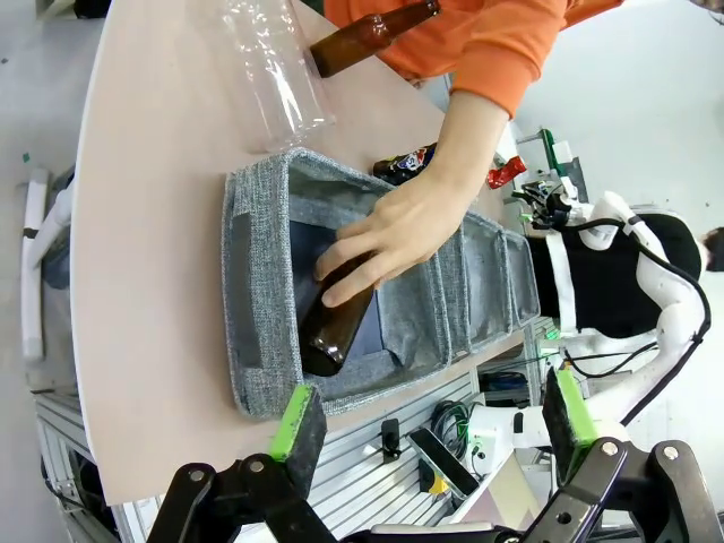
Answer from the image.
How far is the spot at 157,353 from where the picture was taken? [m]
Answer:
0.290 metres
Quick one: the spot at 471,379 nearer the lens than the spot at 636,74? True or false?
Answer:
true
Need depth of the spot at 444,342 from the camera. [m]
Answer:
0.525 metres
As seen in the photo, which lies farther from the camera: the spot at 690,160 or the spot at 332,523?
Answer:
the spot at 690,160
